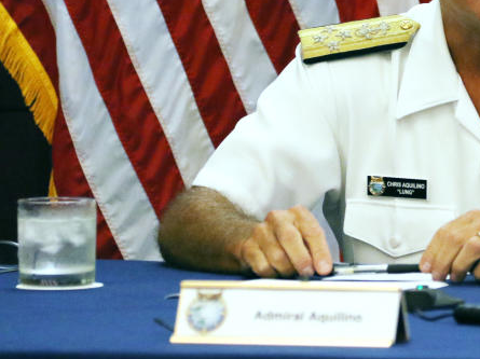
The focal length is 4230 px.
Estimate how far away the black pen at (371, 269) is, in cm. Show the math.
Opposite edges: (333, 269), (420, 269)
Real size across the line of sight ≈ 10.3 cm
Size in the image = 420 - 333 = 87 px
Depth = focal length * real size / size in the image = 4230 * 10.3 / 87 = 500.8 cm
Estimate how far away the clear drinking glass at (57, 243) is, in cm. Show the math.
Opposite edges: (57, 197), (57, 289)
Real size across the line of sight ≈ 10.8 cm
Size in the image = 289 - 197 = 92 px
Depth = focal length * real size / size in the image = 4230 * 10.8 / 92 = 496.6 cm
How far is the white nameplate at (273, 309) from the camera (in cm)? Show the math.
Opposite edges: (176, 311), (402, 315)
Real size across the line of sight ≈ 24.7 cm
Size in the image = sqrt((402 - 176)^2 + (315 - 311)^2) = 226 px
Depth = focal length * real size / size in the image = 4230 * 24.7 / 226 = 462.3 cm
